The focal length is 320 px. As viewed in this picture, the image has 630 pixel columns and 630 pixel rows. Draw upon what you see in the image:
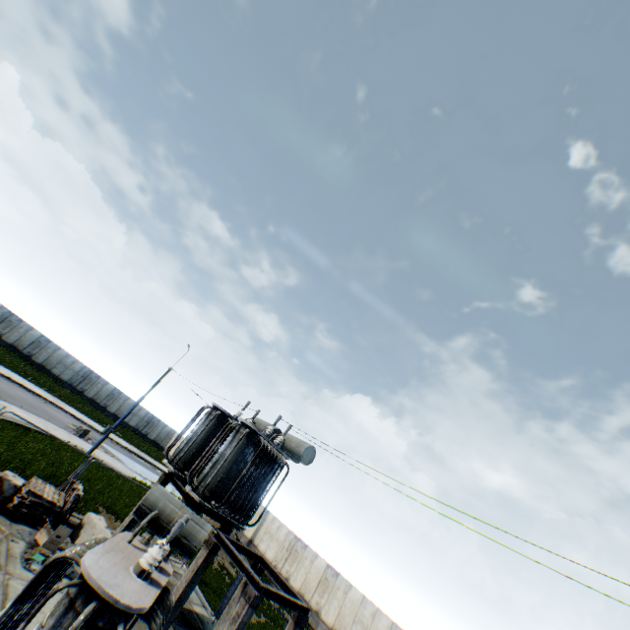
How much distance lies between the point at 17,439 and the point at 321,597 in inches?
897

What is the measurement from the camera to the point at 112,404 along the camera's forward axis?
4409 cm

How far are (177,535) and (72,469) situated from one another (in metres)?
13.9

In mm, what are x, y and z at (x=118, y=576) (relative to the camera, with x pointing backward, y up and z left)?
(-5289, -4388, 3297)

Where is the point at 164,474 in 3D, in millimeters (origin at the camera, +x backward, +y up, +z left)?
(-12312, -6252, 5868)

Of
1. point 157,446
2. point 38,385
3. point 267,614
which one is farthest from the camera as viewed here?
point 157,446

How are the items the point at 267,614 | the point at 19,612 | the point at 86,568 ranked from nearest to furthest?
1. the point at 86,568
2. the point at 19,612
3. the point at 267,614

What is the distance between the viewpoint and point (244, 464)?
11305mm

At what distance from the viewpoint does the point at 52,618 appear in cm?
473

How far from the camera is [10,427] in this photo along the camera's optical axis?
17.0 m

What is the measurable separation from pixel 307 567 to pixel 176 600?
21.9 m

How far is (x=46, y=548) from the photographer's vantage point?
405 inches

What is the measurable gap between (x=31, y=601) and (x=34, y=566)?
212 inches

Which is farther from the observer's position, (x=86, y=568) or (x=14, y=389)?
(x=14, y=389)

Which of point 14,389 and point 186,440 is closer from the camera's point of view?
point 186,440

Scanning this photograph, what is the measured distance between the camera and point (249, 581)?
766 cm

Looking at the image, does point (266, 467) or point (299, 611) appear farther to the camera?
point (266, 467)

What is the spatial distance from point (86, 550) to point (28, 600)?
1.08 metres

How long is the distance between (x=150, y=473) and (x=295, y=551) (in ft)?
51.9

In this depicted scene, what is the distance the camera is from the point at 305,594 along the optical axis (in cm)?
2428

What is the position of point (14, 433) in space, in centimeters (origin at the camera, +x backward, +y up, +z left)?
(-1559, -587, 1489)

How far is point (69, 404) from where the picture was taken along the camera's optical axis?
1320 inches

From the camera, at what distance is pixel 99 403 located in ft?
141
